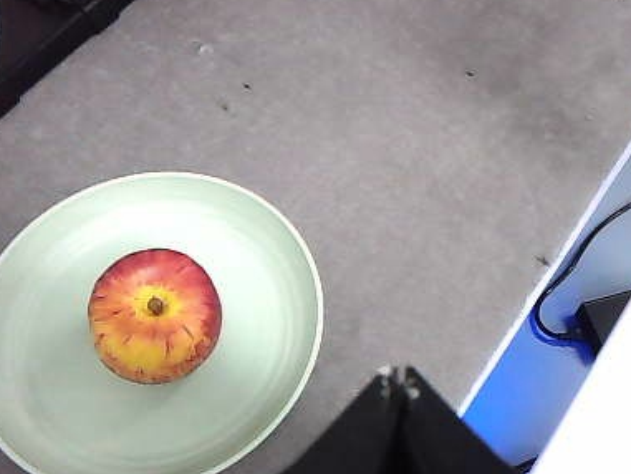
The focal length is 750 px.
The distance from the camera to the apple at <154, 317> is 432 mm.
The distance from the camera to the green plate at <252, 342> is 461 mm.
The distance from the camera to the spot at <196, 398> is 448 mm.
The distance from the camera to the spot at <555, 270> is 482 mm.
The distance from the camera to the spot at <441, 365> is 453 mm.
